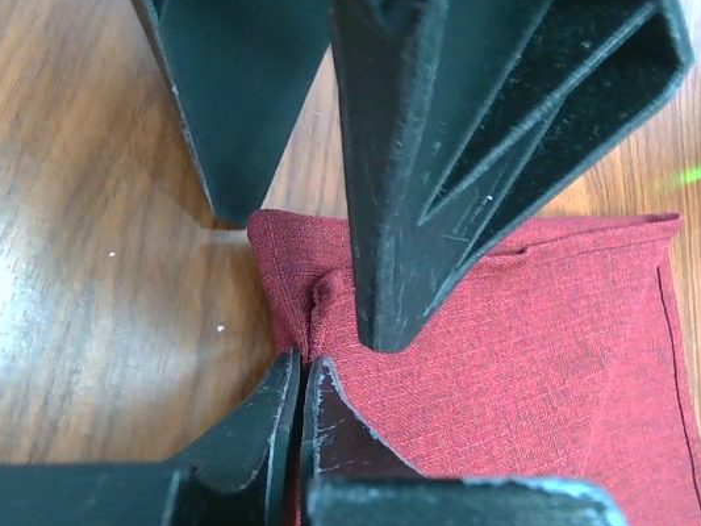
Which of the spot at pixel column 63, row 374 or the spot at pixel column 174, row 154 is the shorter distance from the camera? spot at pixel column 63, row 374
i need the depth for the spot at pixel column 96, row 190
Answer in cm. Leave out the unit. 14.3
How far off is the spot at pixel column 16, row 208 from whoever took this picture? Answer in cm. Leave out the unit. 13.1
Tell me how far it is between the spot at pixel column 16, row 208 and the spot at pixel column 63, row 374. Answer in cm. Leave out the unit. 4.5
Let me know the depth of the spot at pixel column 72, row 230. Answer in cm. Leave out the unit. 13.8
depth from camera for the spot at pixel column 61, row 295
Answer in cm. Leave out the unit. 13.2
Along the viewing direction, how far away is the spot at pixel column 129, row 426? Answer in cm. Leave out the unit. 13.3
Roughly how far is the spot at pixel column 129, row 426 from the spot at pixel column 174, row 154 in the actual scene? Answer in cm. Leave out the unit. 8.2
